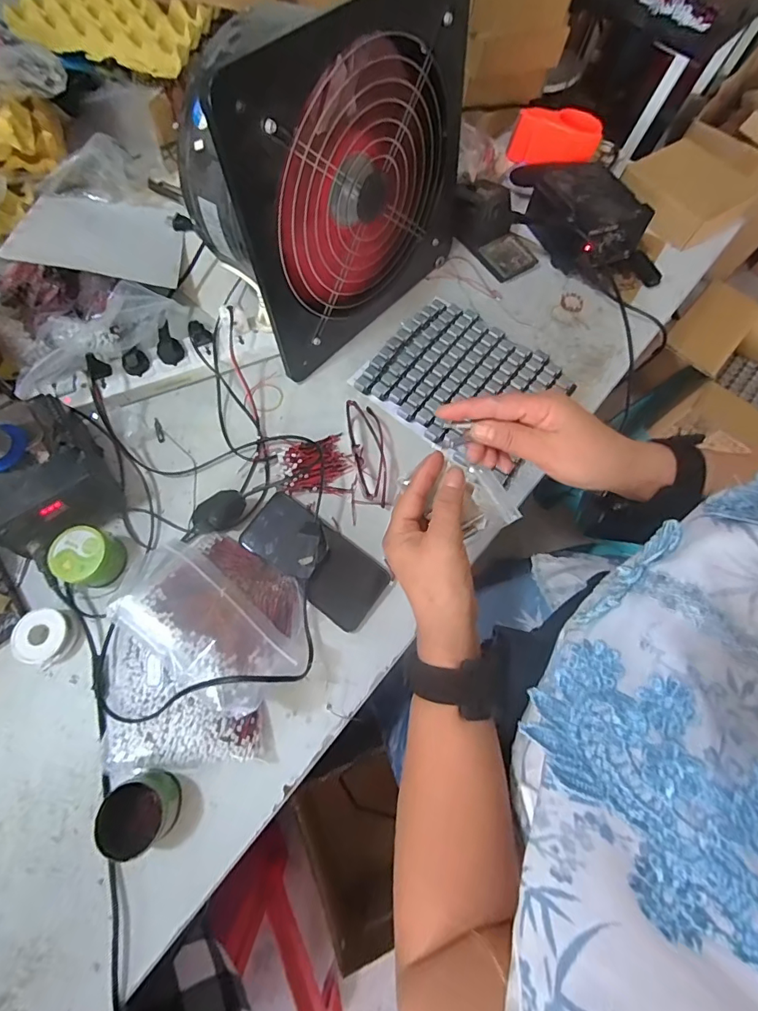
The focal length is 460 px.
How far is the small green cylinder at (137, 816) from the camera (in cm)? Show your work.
Endpoints: (96, 847), (178, 780)
Physical span ≈ 9.6 cm
Span in the image = √((178 - 96)² + (847 - 780)²) = 106 px
Distance = focal length · physical span / span in the image = 460 · 9.6 / 106 = 41.7 cm
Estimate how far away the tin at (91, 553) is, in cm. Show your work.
Endpoints: (46, 557), (127, 557)
Physical span ≈ 8.8 cm
Span in the image = 127 - 46 = 81 px
Distance = focal length · physical span / span in the image = 460 · 8.8 / 81 = 50.0 cm
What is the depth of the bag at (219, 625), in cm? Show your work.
Endpoints: (161, 549), (294, 676)
Physical span ≈ 18.4 cm
Span in the image = √((294 - 161)² + (676 - 549)²) = 184 px
Distance = focal length · physical span / span in the image = 460 · 18.4 / 184 = 46.0 cm
